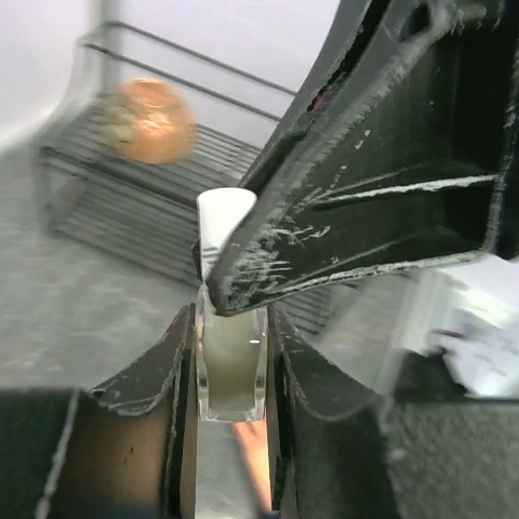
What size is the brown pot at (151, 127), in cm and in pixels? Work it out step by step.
Real span ≈ 11.1 cm
Opposite edges: (150, 79), (150, 163)
Span in the image = 163 - 79 = 84 px
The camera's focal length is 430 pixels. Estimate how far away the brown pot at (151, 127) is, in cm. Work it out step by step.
Depth = focal length · real span / span in the image = 430 · 11.1 / 84 = 56.8 cm
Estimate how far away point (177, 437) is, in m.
0.088
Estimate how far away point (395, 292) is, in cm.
73.9
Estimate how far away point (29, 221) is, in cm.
62.5
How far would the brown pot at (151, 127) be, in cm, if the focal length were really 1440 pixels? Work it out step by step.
Depth = focal length · real span / span in the image = 1440 · 11.1 / 84 = 190.3 cm
